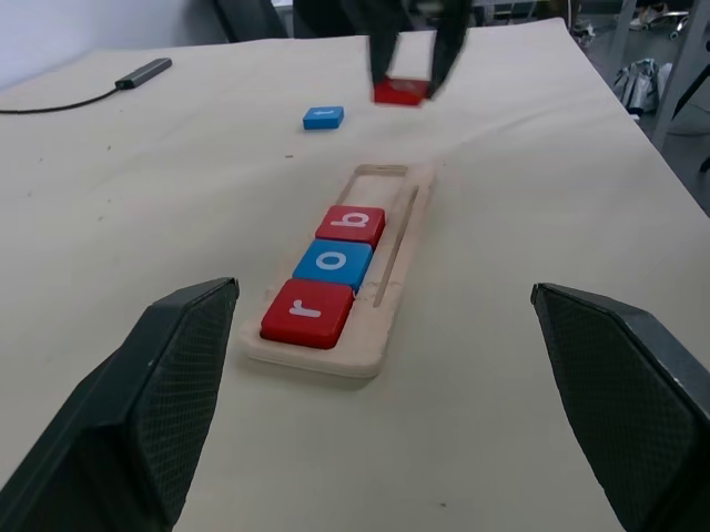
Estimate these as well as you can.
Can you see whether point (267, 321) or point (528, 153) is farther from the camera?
point (528, 153)

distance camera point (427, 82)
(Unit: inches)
10.4

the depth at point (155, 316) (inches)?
2.9

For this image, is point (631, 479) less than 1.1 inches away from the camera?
Nope.

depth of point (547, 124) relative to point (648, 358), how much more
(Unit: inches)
11.7

